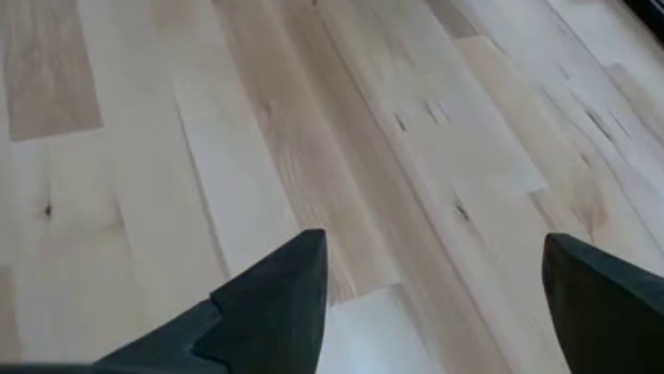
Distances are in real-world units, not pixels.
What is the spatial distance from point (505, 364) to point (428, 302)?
5.2cm

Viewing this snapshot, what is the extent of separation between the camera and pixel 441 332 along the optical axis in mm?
289

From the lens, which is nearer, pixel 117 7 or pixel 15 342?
pixel 15 342

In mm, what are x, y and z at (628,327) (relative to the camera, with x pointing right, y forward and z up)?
(42, 71, -20)

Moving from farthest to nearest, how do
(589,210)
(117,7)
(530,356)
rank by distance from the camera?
(117,7) > (589,210) > (530,356)

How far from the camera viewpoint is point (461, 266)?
313 millimetres

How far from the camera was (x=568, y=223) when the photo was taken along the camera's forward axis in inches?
13.48

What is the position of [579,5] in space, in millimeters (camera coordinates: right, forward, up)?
(242, 490, 177)

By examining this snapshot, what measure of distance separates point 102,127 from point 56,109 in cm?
2.9

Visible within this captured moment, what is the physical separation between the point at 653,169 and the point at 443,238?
0.19 meters

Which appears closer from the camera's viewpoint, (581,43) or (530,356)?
(530,356)

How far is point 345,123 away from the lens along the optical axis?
0.36 meters

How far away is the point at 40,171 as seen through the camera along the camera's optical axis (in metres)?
0.31

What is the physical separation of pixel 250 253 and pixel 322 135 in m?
0.10

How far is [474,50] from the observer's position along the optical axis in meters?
0.42

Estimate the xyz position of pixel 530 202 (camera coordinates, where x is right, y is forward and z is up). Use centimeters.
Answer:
(13.3, 34.7, -1.1)

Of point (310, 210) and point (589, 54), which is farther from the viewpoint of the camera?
point (589, 54)

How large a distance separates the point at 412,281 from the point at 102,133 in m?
0.20

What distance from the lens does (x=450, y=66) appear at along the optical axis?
40.9 centimetres

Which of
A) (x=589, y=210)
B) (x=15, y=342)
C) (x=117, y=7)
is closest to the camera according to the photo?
(x=15, y=342)

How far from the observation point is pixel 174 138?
13.05 inches

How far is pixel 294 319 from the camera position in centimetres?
8.4

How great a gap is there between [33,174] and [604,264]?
0.30 m
